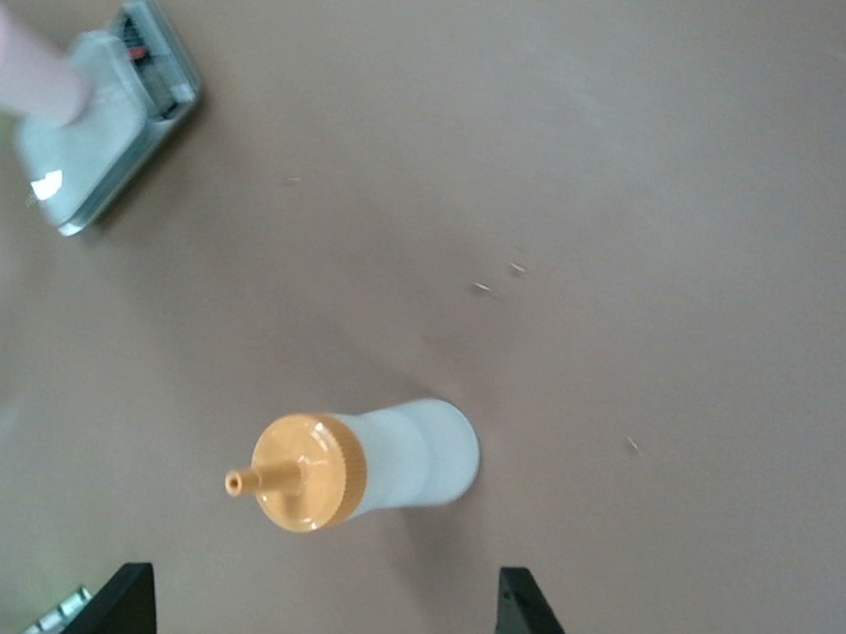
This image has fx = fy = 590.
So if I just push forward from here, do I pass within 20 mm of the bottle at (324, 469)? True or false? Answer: True
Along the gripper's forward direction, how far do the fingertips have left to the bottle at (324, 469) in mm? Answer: 91 mm
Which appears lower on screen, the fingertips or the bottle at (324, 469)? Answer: The fingertips
